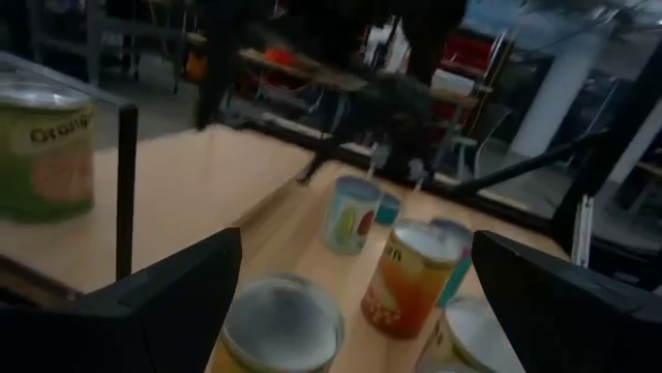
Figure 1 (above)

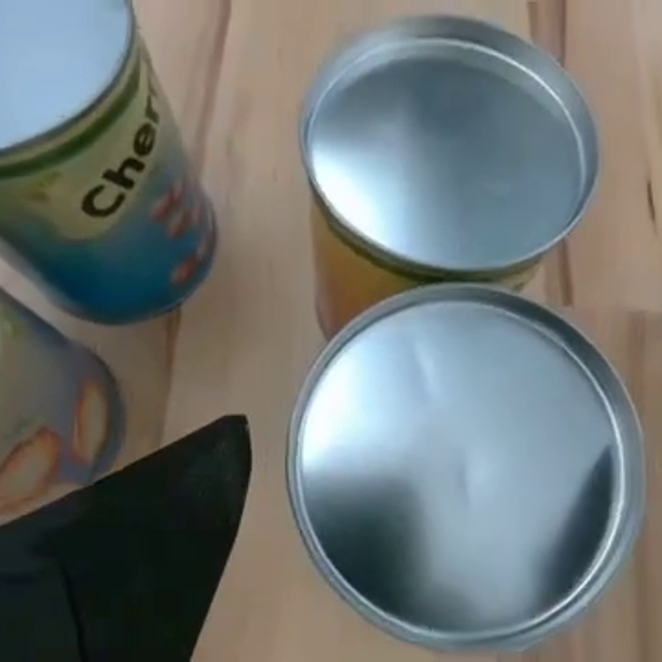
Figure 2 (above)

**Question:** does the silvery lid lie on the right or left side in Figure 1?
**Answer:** left

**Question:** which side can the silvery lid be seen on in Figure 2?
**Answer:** right

